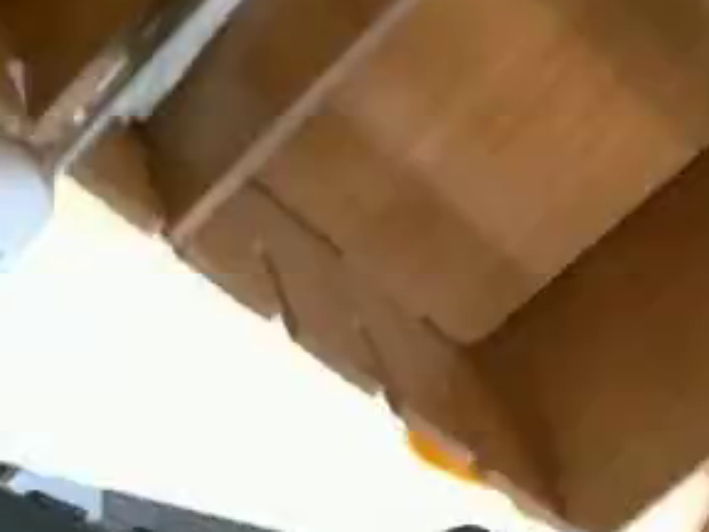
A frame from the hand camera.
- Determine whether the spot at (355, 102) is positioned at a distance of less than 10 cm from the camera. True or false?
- False.
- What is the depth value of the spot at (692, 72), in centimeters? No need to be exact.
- 22 cm.
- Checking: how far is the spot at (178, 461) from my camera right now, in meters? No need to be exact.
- 0.37 m.
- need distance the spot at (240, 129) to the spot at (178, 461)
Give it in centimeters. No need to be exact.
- 21 cm.
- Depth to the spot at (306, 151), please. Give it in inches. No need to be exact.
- 9 in.
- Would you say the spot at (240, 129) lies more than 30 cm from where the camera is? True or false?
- False.
